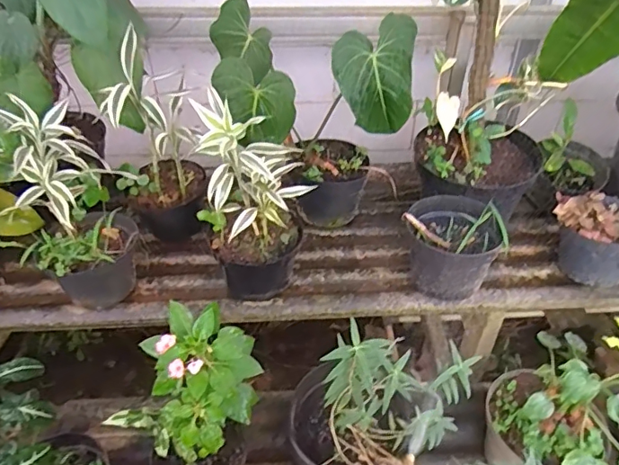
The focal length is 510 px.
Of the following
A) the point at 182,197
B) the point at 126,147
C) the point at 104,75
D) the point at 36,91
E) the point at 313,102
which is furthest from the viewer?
the point at 313,102

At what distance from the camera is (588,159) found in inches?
47.50

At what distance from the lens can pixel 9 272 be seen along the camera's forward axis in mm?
1061

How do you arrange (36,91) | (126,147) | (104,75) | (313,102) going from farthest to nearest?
(313,102), (126,147), (104,75), (36,91)

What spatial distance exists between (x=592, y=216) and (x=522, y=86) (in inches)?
11.96

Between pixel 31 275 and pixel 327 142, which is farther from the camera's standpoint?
pixel 327 142

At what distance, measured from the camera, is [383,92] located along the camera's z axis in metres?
0.959

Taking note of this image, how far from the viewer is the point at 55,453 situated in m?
0.930

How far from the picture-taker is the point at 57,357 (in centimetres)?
187.3

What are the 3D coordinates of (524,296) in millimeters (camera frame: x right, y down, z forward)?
(446, 132, 1046)

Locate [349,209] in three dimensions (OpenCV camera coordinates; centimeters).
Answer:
(9.0, -5.3, 115.3)

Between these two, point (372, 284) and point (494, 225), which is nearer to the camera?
point (494, 225)

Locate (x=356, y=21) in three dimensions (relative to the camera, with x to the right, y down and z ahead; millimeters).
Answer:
(112, -507, 1208)

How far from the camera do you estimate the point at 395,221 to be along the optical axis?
123.1 cm

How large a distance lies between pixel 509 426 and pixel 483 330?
20.5 centimetres

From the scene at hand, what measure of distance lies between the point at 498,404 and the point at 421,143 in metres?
0.583

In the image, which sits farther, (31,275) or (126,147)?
(126,147)

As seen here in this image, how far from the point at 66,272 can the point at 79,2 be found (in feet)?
1.481

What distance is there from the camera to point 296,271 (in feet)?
3.587

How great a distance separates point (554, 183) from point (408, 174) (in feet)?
1.196

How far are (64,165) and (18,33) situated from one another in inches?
8.67

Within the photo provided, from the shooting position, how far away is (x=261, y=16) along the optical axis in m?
1.186

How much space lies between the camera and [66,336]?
6.142 ft
